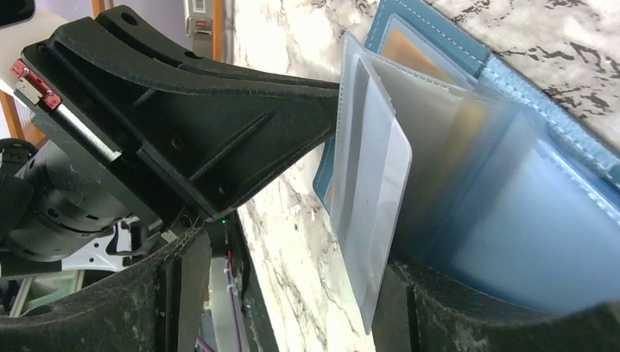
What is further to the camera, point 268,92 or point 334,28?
point 334,28

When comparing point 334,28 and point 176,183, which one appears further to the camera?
point 334,28

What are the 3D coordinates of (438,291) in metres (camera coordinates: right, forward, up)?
(0.028, 0.082, -0.025)

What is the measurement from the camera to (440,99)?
0.11 metres

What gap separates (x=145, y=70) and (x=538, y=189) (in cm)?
14.2

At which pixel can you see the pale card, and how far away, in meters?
(382, 203), 0.106 meters

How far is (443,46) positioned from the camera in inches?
4.65

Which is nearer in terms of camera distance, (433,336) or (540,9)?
(433,336)

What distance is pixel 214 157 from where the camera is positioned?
0.17 meters

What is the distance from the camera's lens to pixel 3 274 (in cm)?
22.1

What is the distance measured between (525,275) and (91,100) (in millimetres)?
162

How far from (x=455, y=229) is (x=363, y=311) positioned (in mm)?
44

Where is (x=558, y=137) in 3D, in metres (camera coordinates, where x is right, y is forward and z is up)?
(0.056, 0.086, 0.009)

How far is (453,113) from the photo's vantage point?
0.364 feet

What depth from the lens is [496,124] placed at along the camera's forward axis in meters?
0.10

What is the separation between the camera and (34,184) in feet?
0.61

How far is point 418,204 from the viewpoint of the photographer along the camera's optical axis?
0.410ft

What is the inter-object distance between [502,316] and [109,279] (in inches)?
3.44
